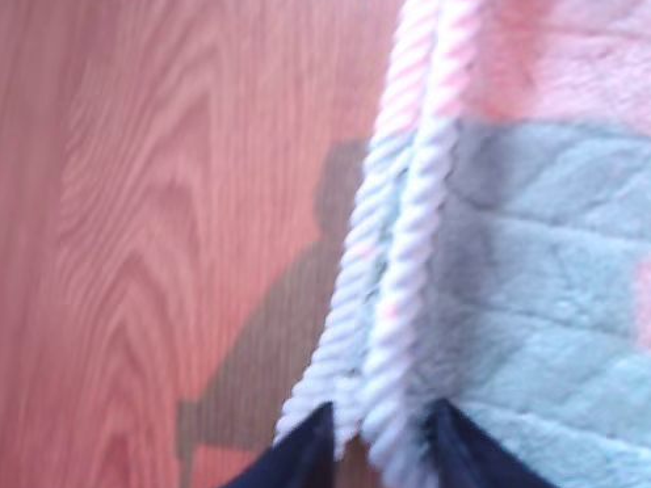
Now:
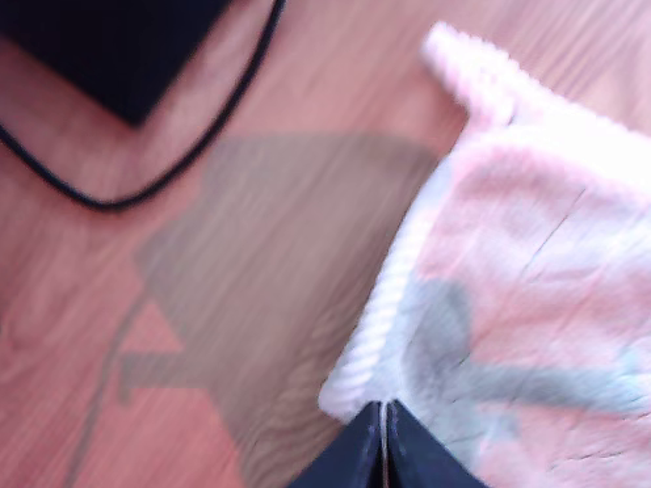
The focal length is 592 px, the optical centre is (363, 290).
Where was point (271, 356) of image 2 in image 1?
[44, 166]
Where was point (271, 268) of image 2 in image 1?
[23, 86]
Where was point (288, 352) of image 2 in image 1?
[56, 154]
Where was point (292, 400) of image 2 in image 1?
[70, 197]
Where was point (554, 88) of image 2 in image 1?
out of view
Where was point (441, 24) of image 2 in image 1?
out of view
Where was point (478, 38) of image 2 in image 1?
out of view
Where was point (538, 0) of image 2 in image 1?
out of view
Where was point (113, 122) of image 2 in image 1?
out of view
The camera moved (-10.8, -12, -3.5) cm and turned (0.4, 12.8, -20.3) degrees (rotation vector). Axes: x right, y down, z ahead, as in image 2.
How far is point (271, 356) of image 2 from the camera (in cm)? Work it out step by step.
In image 1: (44, 166)
Lens distortion: small
Corrected for the turn = (44, 166) rotated by (-0.4, -12.8, 20.3) degrees = (-72, 8)
Disparity in y = 8 - 356 = -348 px
Pixels from centre = 8 - 290 = -282 px
Depth = (focal length × move down - pixels from centre × move ahead) / disparity = (592 × (-12) - (-282) × (-3.5)) / (-348) = (-7104 - 987) / (-348) = -8091 / (-348) = 23.2 cm
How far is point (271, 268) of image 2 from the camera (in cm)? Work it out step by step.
In image 1: (23, 86)
Lens distortion: small
Corrected for the turn = (23, 86) rotated by (-0.4, -12.8, 20.3) degrees = (-63, -88)
Disparity in y = -88 - 268 = -356 px
Pixels from centre = -88 - 290 = -378 px
Depth = (focal length × move down - pixels from centre × move ahead) / disparity = (592 × (-12) - (-378) × (-3.5)) / (-356) = (-7104 - 1323) / (-356) = -8427 / (-356) = 23.7 cm
